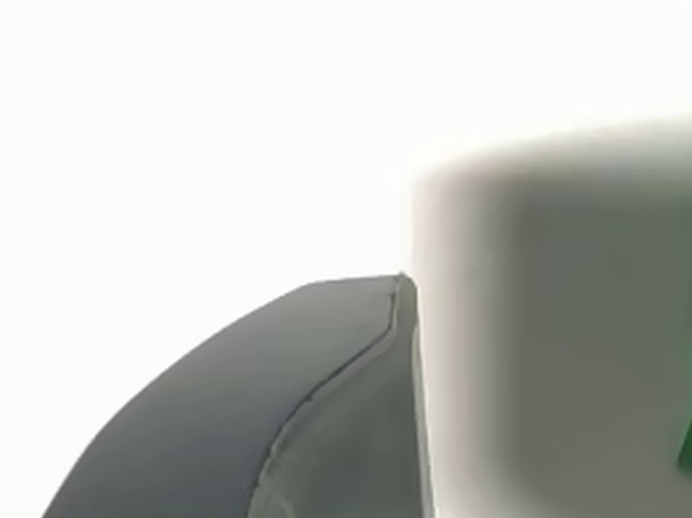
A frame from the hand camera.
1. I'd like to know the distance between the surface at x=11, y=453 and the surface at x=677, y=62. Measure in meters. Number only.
0.167
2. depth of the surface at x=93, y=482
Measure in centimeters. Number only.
8.8
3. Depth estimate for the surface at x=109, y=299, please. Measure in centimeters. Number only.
21.1
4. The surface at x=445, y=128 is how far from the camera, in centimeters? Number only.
17.4
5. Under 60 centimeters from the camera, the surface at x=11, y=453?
yes
